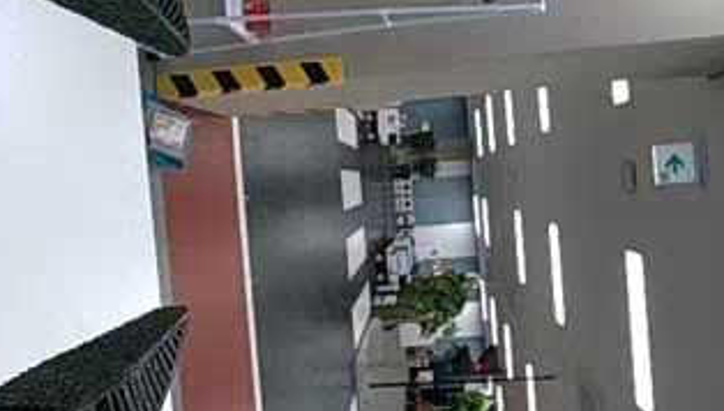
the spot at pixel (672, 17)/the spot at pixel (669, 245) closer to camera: the spot at pixel (672, 17)
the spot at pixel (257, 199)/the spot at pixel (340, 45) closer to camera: the spot at pixel (340, 45)
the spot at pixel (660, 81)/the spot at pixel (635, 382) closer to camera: the spot at pixel (660, 81)
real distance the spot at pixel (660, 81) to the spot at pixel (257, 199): 2.67 metres
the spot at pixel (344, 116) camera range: 7.26 metres
